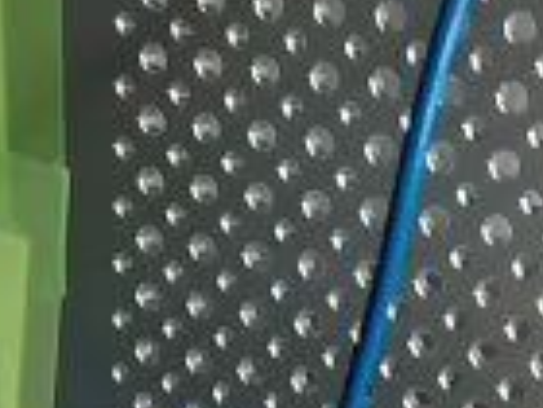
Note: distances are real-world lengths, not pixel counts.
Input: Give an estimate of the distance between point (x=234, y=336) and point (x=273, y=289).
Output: 0.024m
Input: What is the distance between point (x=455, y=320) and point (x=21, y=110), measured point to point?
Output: 0.167m
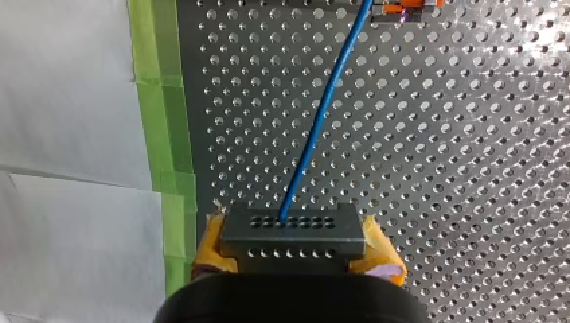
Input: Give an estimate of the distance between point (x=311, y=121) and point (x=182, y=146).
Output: 0.141m
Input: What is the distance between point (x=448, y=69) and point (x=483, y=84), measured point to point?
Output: 0.033m
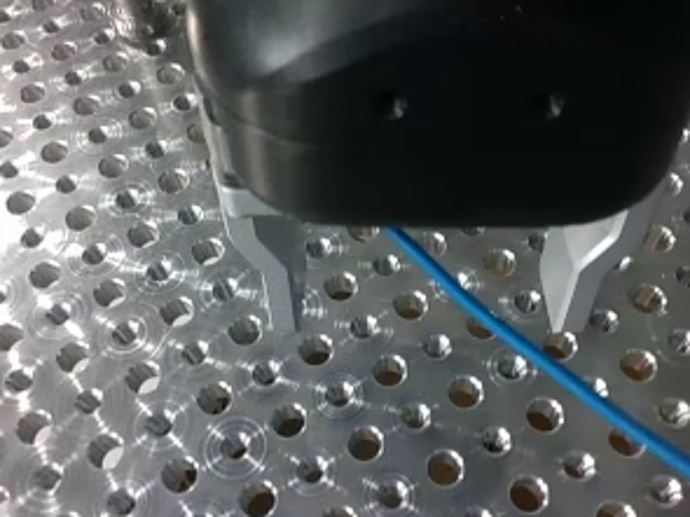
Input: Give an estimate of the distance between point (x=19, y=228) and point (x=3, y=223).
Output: 0.006m
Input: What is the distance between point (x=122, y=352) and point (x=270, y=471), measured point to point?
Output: 0.052m
